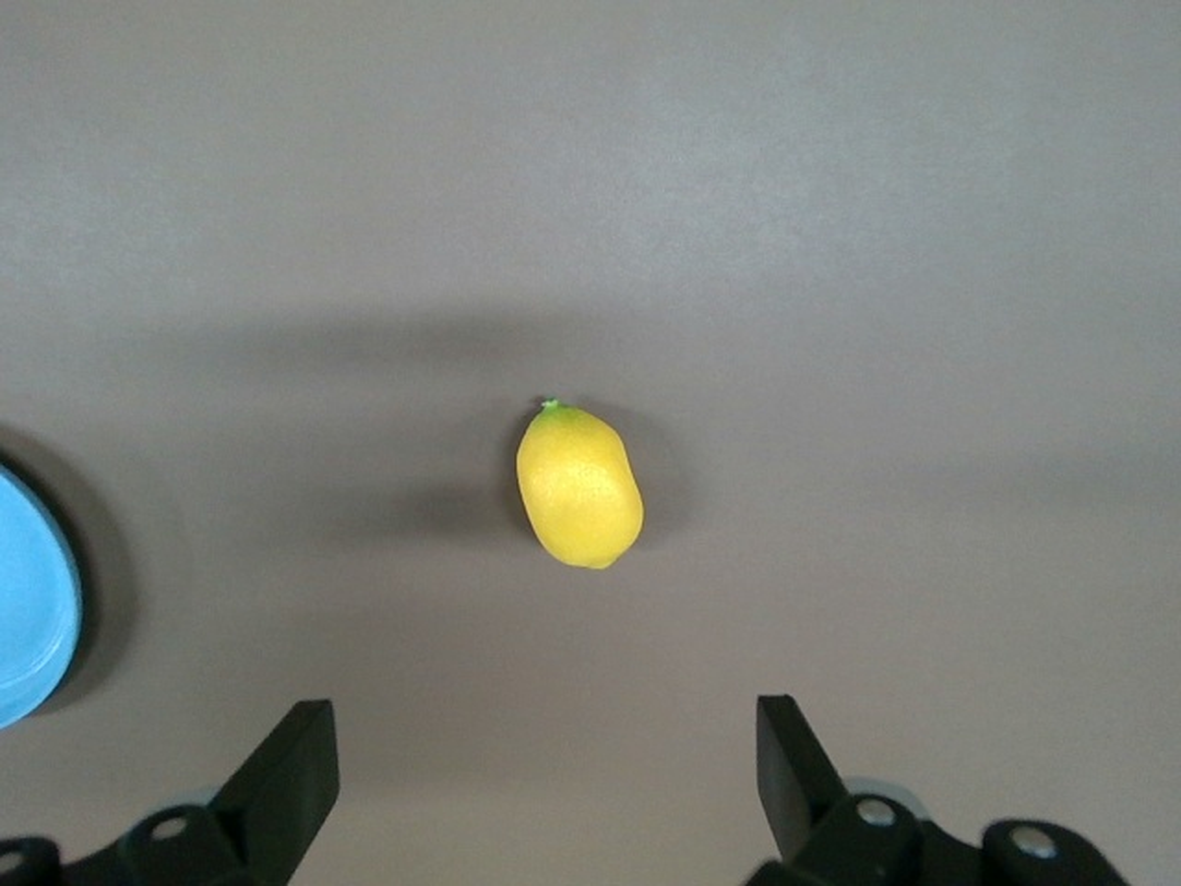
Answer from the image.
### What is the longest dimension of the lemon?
94 mm

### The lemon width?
60 mm

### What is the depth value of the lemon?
354 mm

